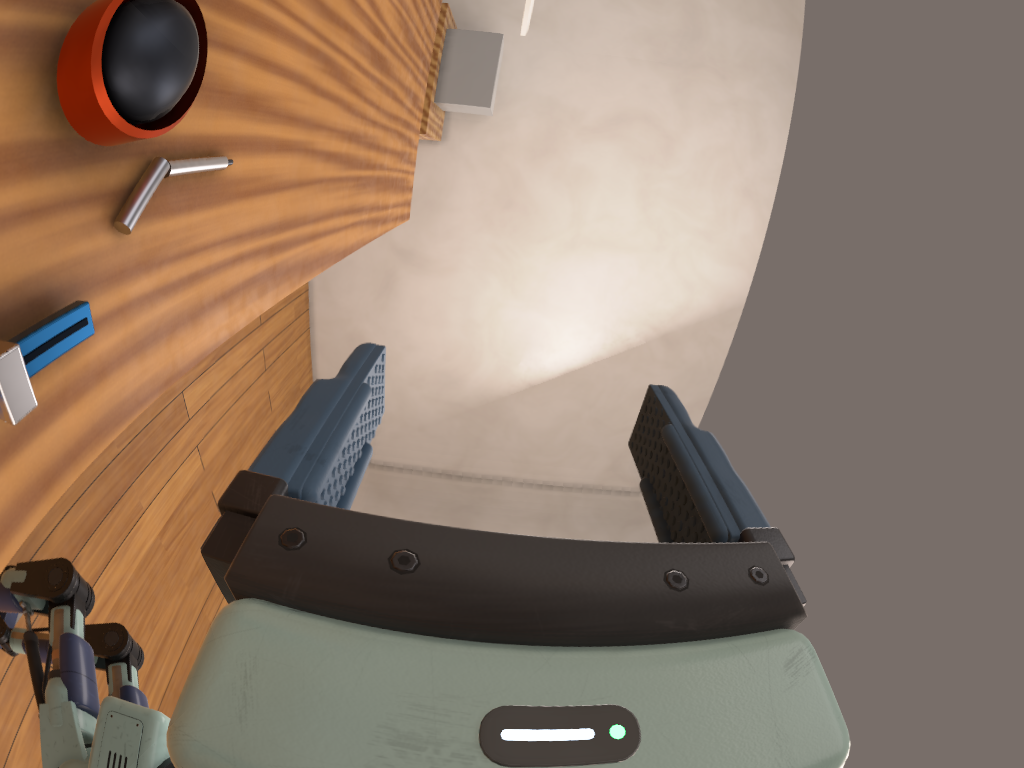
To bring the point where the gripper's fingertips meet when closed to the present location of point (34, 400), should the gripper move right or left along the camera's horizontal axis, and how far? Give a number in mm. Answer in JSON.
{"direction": "left", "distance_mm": 230}

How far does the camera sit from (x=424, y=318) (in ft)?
7.707

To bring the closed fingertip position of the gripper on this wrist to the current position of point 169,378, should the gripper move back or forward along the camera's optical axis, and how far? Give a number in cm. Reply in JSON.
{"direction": "forward", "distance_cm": 12.6}

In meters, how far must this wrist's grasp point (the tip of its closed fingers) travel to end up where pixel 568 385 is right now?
2.444

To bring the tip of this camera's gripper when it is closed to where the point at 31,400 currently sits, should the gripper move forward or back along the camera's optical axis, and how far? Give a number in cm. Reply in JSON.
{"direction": "back", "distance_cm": 4.6}

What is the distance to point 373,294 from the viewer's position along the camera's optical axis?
2.271 meters

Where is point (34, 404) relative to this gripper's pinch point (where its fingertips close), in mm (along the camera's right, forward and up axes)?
(-230, -44, -5)

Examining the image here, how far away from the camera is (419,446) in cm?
277.8

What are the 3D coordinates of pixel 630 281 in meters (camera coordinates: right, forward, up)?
(0.661, 2.262, 0.572)

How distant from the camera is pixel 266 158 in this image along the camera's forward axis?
1.195 feet

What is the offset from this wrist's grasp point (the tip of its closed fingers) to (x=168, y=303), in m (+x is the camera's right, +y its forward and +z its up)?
(-0.283, 0.111, 0.071)

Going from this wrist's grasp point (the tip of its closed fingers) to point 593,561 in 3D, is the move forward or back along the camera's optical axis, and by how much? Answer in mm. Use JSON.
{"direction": "back", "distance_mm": 91}

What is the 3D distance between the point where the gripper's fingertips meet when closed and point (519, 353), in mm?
2320

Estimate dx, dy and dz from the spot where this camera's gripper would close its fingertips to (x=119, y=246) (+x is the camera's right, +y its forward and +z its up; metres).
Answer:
(-0.273, 0.040, 0.100)

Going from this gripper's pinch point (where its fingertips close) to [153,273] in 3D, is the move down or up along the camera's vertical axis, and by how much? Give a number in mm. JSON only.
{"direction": "up", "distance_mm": 90}

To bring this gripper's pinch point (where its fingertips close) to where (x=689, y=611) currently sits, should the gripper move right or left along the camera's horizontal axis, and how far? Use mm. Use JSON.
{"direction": "right", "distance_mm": 26}

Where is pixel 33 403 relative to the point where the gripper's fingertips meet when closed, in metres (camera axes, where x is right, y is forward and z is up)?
(-0.230, -0.044, -0.004)
